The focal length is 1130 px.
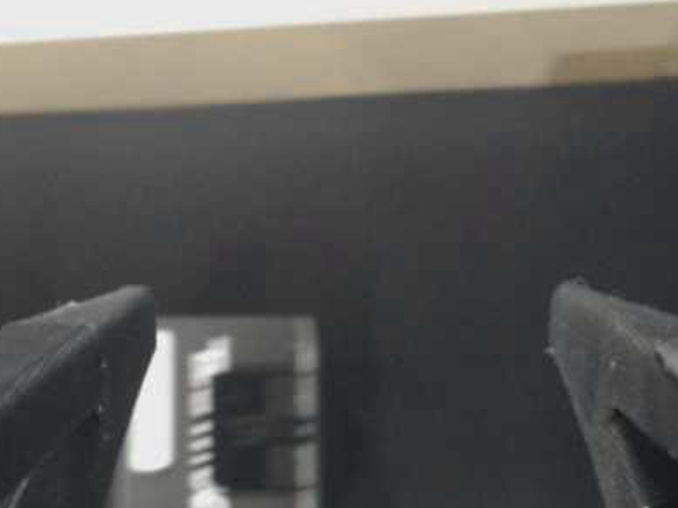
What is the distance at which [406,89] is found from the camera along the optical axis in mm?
358

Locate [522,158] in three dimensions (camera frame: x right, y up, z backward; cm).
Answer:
(5.6, 2.9, -34.7)

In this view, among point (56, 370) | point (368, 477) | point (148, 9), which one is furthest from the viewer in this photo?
point (368, 477)

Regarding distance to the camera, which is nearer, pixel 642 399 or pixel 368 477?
pixel 642 399

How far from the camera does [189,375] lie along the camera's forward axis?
0.928 ft

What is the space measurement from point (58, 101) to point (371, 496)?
156 millimetres

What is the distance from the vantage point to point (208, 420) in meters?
0.278

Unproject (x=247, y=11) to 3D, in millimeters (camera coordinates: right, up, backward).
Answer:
(-22, 57, -266)

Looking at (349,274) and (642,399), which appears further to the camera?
(349,274)

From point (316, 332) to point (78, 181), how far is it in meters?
0.089

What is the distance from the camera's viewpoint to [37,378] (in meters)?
0.106

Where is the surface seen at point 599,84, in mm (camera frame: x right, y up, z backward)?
(81, 53, -354)

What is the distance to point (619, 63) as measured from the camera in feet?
1.134

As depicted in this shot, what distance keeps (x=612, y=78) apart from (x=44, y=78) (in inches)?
6.90

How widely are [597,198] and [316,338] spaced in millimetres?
95

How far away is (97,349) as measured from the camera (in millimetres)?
126

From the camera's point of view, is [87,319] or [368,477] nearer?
[87,319]

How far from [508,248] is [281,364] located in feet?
0.294

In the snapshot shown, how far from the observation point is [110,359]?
13.1cm

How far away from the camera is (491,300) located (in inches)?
13.16

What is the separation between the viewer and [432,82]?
355 millimetres

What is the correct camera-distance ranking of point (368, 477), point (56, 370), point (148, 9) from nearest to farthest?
point (56, 370), point (148, 9), point (368, 477)

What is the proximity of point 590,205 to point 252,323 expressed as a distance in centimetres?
11.6
